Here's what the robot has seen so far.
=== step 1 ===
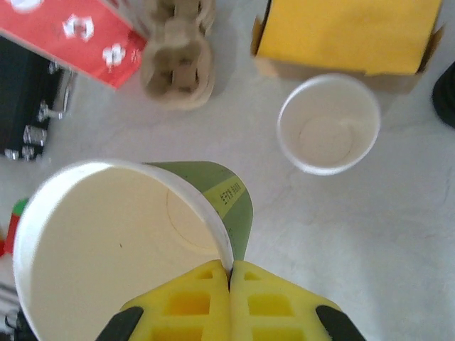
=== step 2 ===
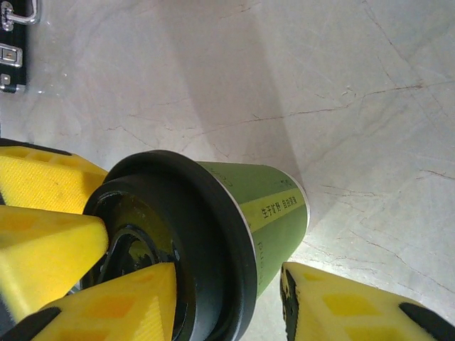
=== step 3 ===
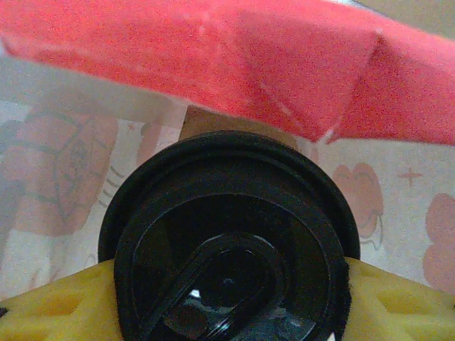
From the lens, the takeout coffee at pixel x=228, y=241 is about 7.7 centimetres away.
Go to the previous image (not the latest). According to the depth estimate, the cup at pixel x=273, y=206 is 13.2 centimetres from the camera.
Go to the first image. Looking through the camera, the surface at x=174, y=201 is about 16.7 centimetres away.
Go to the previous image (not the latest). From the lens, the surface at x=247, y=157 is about 21.2 centimetres away.
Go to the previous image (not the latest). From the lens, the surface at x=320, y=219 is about 18.4 centimetres away.
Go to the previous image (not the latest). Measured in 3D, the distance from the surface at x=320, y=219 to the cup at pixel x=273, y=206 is 6.7 centimetres.
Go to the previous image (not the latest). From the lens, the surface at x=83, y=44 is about 32.7 centimetres away.
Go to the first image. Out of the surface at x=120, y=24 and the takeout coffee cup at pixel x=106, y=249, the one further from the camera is the surface at x=120, y=24.
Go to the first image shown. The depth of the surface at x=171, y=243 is 16.5 centimetres.
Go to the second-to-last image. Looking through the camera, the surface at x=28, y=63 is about 41.5 centimetres away.
